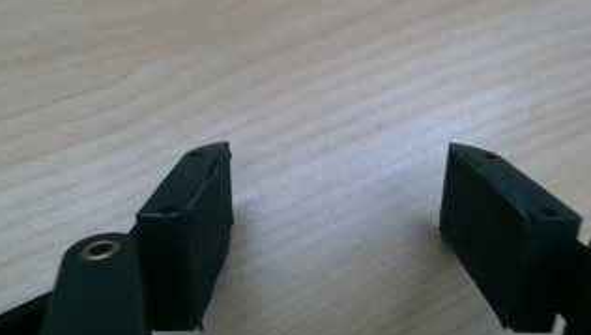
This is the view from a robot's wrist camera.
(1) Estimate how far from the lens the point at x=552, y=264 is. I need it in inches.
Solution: 3in.
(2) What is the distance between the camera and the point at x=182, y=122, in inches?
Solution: 5in.
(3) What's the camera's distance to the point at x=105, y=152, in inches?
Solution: 5in.
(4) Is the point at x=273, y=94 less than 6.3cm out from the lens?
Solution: No.
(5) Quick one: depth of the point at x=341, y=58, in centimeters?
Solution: 14cm.
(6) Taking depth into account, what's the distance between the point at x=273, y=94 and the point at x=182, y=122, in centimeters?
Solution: 3cm.
